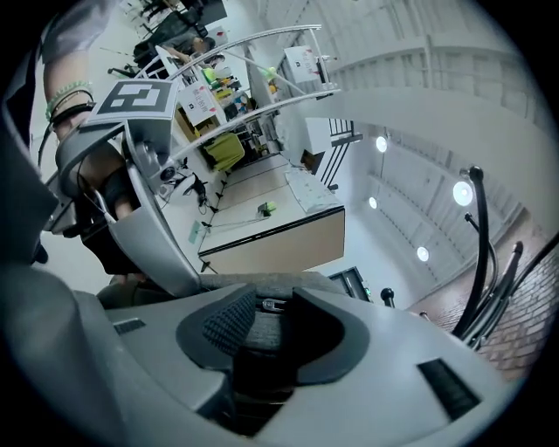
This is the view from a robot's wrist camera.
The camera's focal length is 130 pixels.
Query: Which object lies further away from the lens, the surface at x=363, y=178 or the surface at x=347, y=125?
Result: the surface at x=363, y=178
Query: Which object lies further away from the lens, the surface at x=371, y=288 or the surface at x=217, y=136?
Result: the surface at x=371, y=288
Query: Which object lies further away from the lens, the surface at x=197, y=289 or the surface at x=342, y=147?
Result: the surface at x=342, y=147
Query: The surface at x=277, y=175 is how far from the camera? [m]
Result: approx. 2.35 m
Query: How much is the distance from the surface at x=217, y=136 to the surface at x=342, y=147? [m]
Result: approx. 3.54 m
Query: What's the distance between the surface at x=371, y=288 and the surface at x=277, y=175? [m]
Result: approx. 4.81 m
